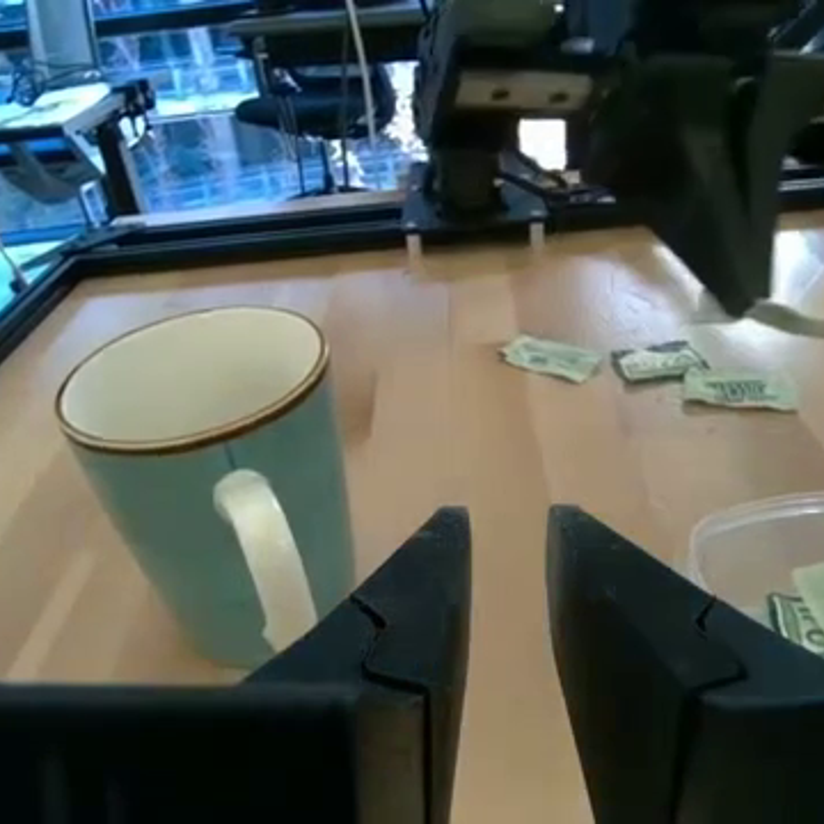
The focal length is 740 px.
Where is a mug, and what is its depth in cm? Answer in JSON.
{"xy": [220, 461], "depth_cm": 22.8}
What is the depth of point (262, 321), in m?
0.286
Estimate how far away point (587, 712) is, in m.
0.091
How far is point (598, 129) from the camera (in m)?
0.257
